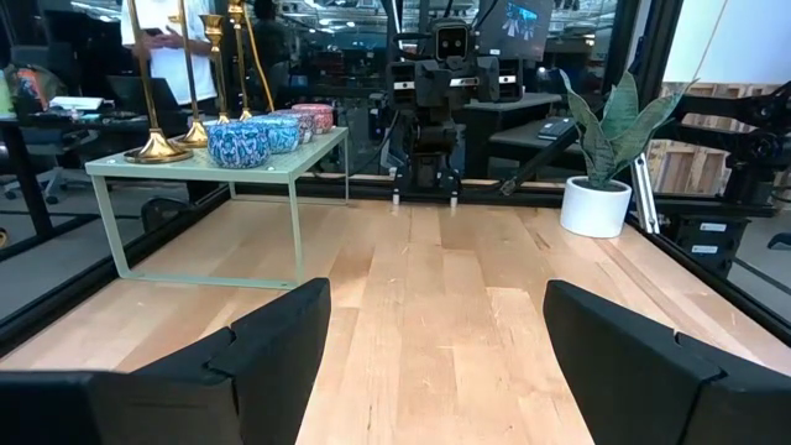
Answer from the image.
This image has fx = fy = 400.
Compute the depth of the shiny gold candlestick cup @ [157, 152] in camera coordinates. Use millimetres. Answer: 425 millimetres
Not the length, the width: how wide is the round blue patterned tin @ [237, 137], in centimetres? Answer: 5.8 centimetres
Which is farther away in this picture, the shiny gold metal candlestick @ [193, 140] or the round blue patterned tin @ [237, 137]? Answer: The shiny gold metal candlestick
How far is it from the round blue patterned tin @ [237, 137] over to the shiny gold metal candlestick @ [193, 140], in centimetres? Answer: 14.0 centimetres
